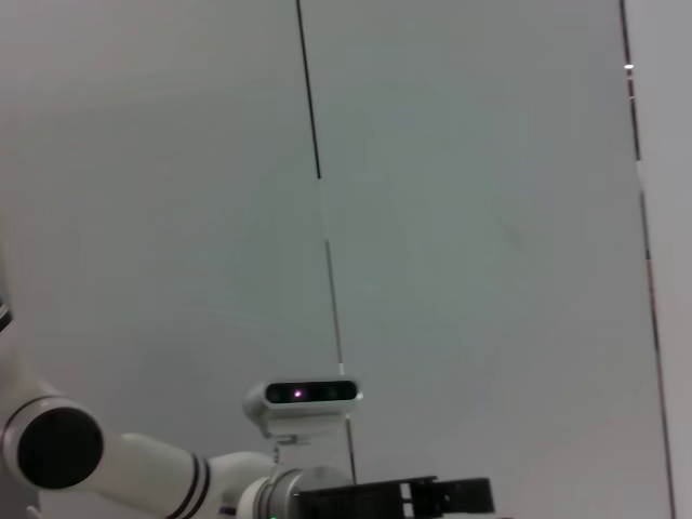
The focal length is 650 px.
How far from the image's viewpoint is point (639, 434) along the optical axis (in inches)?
31.79

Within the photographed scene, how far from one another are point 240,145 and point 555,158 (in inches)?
14.58

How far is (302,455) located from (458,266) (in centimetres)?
29.4

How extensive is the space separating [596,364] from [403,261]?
267 millimetres

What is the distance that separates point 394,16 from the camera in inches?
29.67

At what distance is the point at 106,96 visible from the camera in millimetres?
742

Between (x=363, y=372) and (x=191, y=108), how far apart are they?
0.367 meters

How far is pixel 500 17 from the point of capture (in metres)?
0.758

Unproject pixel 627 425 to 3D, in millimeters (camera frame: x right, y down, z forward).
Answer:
(335, 201, 806)

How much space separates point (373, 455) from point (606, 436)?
285 millimetres

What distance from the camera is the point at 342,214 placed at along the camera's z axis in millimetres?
773

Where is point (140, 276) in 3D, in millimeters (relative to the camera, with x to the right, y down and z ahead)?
(-247, 18, 763)

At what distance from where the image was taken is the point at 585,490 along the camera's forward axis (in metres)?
0.809

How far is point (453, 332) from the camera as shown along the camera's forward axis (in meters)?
0.791

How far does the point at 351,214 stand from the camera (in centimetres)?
77.4

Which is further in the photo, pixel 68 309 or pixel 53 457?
pixel 68 309

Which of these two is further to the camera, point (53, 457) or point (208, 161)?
point (208, 161)

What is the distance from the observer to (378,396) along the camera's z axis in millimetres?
789

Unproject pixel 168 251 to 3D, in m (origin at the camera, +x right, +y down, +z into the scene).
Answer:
(-0.215, -0.011, 0.763)

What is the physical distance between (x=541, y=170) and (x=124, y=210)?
48.8cm
